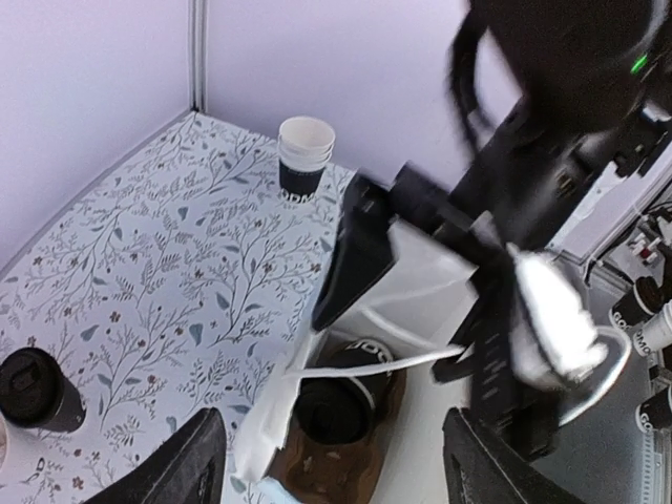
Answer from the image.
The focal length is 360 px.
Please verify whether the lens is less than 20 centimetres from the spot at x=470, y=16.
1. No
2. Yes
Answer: 2
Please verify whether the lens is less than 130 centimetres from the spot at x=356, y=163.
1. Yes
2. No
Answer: 1
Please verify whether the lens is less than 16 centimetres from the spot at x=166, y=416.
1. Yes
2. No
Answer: 2
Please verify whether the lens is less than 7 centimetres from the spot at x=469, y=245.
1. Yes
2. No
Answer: 2
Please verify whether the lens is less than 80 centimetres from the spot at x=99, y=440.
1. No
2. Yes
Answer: 2
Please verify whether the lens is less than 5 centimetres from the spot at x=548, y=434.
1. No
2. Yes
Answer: 1
